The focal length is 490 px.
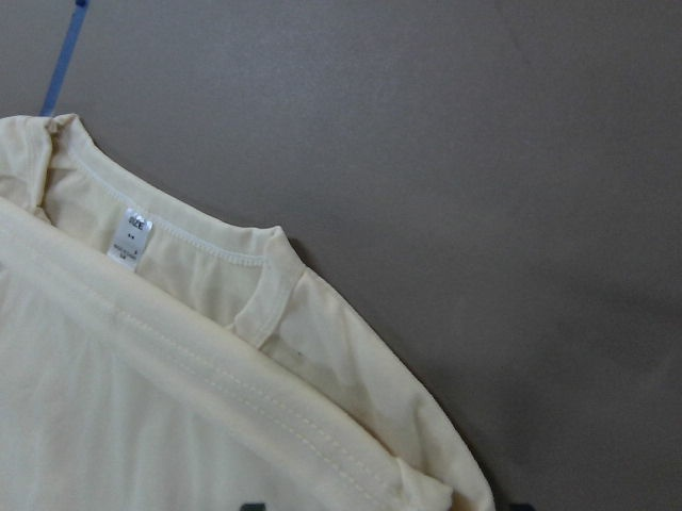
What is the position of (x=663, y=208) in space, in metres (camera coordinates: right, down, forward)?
(0.098, -0.014, 0.150)

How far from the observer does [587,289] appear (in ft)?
0.516

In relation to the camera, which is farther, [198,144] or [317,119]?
[198,144]

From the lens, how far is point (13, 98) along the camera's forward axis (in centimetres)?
28.9

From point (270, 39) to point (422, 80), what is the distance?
7.5 centimetres

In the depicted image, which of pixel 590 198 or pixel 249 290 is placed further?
pixel 249 290

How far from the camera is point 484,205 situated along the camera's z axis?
0.173 meters

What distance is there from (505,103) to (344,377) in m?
0.114

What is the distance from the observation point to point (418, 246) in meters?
0.182

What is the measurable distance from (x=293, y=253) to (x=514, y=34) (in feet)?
0.374

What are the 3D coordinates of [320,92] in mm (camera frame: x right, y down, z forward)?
(-9, -67, 205)

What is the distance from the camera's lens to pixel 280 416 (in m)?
0.184

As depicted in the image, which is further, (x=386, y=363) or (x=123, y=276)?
(x=123, y=276)

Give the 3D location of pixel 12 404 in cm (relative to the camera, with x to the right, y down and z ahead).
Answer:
(-17.9, 8.1, 26.5)

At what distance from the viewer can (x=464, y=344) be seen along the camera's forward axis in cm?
17.1

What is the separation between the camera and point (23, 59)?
28.9 centimetres

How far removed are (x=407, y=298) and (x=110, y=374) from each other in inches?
5.92

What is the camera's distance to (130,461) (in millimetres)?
223

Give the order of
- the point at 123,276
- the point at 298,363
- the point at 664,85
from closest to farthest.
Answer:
the point at 664,85 → the point at 298,363 → the point at 123,276

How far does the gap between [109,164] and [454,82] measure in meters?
0.176

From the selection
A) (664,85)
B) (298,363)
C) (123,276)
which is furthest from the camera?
(123,276)

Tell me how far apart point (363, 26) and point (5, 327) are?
0.808ft

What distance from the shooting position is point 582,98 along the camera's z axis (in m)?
0.163
